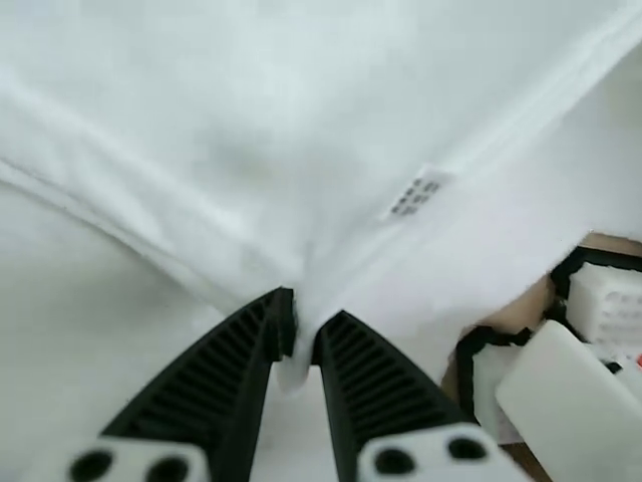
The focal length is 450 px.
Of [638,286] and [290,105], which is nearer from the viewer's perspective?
[290,105]

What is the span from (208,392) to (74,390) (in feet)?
0.33

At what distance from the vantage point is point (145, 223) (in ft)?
0.45

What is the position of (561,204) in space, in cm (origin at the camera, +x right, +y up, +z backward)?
(9.4, 1.4, -17.8)

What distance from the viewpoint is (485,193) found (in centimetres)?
16.6

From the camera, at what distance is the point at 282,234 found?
148 millimetres

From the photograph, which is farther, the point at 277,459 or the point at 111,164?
the point at 277,459

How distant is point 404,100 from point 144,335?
0.12 m

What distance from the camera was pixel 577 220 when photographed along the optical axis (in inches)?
7.28

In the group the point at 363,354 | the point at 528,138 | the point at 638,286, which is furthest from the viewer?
the point at 638,286

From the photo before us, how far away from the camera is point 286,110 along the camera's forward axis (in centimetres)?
13.5

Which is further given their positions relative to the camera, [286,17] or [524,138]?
[524,138]

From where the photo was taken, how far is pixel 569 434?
16.8 cm

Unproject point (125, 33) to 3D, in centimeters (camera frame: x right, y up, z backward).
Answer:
(-4.9, 5.2, -11.4)

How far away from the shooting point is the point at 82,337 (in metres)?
0.15

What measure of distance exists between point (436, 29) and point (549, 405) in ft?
0.48

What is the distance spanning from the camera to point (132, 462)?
0.07 meters

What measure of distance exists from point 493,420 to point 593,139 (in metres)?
0.13

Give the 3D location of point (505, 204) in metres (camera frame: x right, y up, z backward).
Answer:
(0.069, 0.014, -0.171)

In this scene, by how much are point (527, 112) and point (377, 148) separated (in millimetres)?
50

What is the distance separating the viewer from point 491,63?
142 millimetres

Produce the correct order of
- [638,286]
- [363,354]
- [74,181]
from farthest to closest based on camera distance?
[638,286], [74,181], [363,354]
